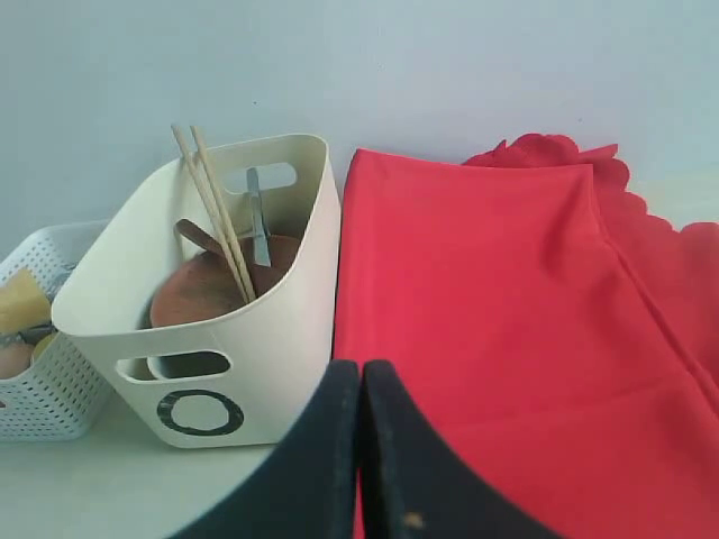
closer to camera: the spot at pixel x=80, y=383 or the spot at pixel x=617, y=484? The spot at pixel x=617, y=484.
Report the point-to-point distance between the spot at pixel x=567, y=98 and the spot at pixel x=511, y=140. About 63 millimeters.
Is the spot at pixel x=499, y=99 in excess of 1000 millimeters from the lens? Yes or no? No.
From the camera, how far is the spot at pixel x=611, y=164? About 546 millimeters.
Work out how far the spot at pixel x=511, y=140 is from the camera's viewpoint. About 552 millimeters.
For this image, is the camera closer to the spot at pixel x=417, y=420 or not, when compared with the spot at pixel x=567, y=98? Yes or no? Yes.
